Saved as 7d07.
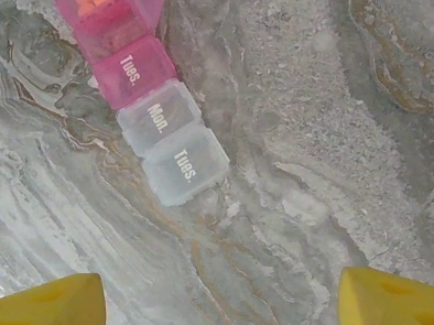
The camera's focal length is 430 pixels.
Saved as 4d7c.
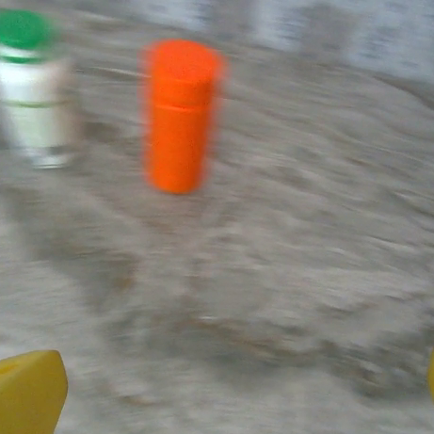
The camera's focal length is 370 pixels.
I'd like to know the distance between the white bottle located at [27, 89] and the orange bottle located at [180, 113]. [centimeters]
10.3
